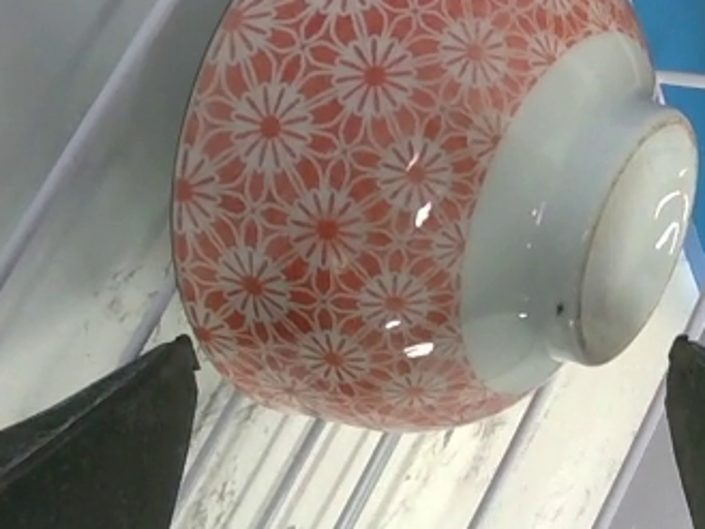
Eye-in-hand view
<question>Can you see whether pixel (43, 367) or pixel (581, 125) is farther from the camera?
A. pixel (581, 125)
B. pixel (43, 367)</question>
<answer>B</answer>
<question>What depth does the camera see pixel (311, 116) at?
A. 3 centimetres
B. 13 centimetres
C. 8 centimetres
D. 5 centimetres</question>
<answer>B</answer>
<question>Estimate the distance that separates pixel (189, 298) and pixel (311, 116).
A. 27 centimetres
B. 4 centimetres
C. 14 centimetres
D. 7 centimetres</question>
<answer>B</answer>
